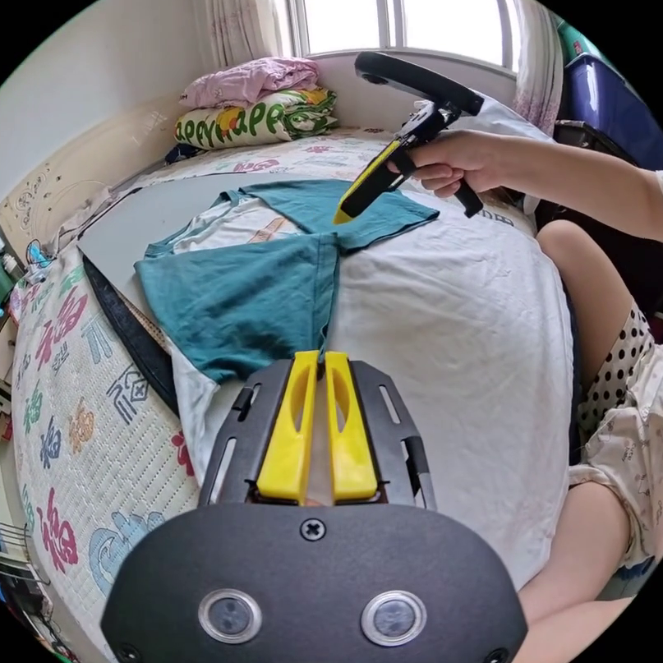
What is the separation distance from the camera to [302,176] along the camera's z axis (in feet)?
2.26

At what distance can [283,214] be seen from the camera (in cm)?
51.6

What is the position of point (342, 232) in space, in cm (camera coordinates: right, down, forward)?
(2.3, -19.8, 44.3)

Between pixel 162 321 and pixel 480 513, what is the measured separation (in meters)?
0.52

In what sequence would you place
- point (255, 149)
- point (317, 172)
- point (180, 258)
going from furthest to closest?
point (255, 149), point (317, 172), point (180, 258)

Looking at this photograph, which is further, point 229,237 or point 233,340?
point 229,237

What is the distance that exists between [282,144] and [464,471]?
1967 mm

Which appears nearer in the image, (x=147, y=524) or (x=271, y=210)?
(x=147, y=524)

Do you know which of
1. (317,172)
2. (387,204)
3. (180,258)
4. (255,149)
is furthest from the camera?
(255,149)

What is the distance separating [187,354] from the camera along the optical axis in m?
0.29

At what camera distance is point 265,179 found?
703mm

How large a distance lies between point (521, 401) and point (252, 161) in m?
1.43

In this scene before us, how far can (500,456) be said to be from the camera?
205 mm

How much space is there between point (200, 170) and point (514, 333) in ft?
5.46

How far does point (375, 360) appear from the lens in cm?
28.5

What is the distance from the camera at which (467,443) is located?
0.718 feet

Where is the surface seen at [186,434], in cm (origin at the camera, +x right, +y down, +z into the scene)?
(-17.5, 12.2, 22.8)

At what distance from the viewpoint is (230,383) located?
0.910 ft

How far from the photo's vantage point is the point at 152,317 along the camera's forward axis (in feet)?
1.15

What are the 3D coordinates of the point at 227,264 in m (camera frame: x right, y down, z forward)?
(-0.193, -0.129, 0.400)

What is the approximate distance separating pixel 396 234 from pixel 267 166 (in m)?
0.82

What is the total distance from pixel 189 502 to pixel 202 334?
23.5 cm

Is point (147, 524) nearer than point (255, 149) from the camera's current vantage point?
Yes
